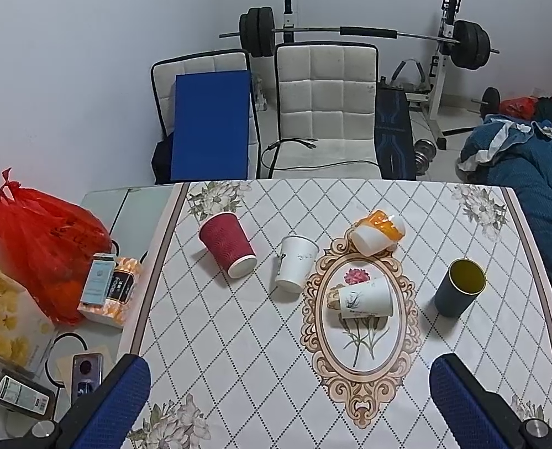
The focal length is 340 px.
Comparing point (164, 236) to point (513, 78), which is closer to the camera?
point (164, 236)

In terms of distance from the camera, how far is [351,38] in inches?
77.29

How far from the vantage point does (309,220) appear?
73.0 centimetres

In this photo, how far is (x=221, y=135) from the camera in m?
1.218

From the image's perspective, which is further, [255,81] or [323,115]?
[255,81]

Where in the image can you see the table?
[243,433]

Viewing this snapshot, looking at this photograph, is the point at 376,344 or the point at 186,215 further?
the point at 186,215

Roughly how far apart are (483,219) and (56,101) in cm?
109.9

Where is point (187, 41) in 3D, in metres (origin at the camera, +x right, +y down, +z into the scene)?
(-0.450, -0.935, 1.504)

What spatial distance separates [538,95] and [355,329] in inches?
111.59

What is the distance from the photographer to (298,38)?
193.3 centimetres

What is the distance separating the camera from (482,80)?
6.903 feet

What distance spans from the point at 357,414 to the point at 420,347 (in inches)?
6.42

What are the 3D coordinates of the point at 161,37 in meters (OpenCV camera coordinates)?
(-0.489, -0.806, 1.235)

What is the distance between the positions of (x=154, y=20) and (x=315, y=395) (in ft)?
4.625

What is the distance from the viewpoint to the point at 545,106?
5.783 feet

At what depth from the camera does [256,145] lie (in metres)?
1.400

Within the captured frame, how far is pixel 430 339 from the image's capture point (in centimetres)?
53.2
